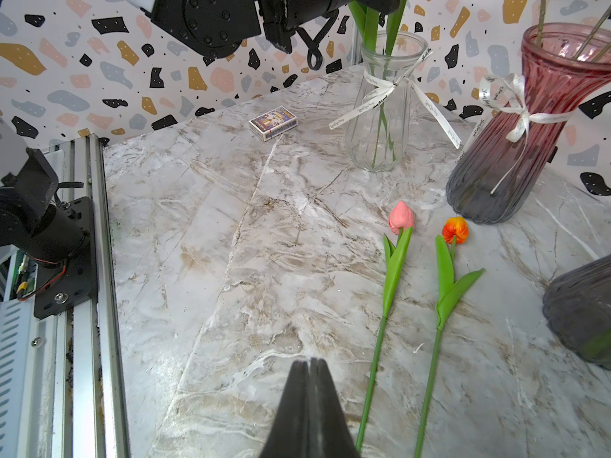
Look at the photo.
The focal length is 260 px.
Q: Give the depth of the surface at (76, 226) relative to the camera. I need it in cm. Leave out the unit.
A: 39
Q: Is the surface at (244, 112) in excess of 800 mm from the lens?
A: No.
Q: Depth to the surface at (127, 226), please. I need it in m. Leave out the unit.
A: 0.43
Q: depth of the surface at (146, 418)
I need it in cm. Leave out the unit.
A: 27
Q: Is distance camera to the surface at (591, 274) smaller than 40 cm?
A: Yes.
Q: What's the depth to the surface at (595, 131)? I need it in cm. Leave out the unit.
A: 40
